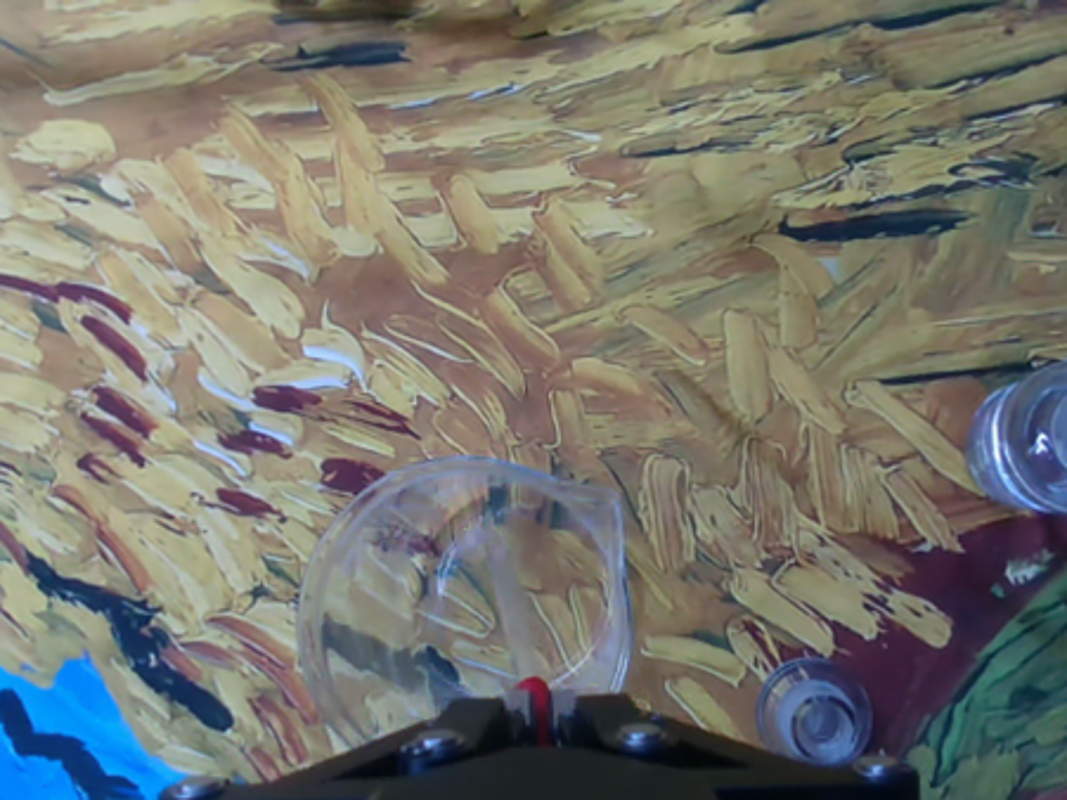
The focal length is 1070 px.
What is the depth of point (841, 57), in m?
0.384
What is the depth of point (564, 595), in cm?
37.5
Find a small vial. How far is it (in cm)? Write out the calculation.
Pixel: (812, 706)
Endpoints: (763, 694), (868, 729)
Size in the image = √((868 − 763)² + (729 − 694)²) = 111 px
Real size ≈ 3.6 cm
Depth = focal length × real size / size in the image = 1070 × 3.6 / 111 = 34.7 cm
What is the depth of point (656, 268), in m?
0.382
